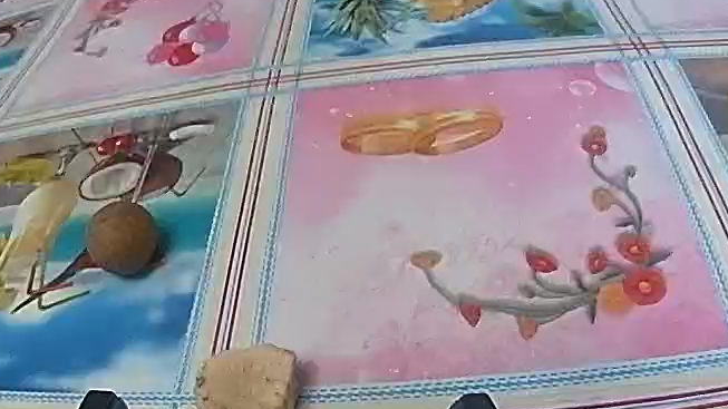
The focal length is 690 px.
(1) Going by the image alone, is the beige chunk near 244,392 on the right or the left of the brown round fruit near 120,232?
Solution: right
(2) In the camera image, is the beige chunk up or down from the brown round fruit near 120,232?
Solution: down
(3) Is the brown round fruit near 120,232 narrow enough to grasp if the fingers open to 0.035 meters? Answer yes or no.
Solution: yes
